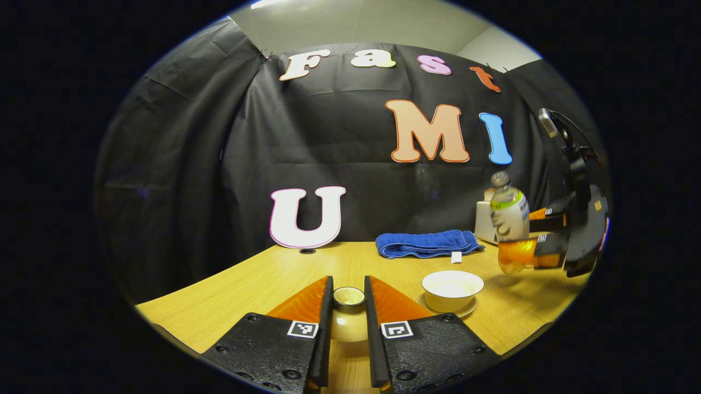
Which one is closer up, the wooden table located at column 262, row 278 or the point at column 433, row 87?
the wooden table located at column 262, row 278

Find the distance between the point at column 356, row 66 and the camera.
around 0.65 m

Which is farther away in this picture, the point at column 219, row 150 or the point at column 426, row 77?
the point at column 426, row 77

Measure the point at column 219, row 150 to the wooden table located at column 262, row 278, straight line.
around 0.55 m

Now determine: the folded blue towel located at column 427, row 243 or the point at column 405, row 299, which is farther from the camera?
the folded blue towel located at column 427, row 243

